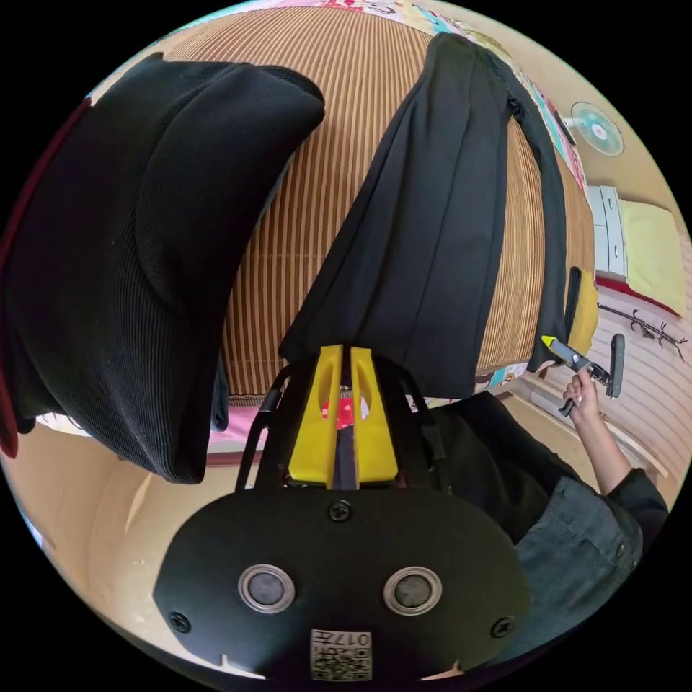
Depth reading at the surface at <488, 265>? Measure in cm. 21.5cm
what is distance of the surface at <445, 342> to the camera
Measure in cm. 22.0cm
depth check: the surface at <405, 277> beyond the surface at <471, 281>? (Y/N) N
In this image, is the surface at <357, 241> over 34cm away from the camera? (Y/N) N
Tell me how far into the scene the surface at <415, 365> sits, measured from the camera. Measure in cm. 21.3cm
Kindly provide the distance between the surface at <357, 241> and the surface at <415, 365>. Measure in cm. 13.7cm
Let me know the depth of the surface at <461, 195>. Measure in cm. 17.0cm
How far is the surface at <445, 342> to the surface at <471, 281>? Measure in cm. 8.2cm
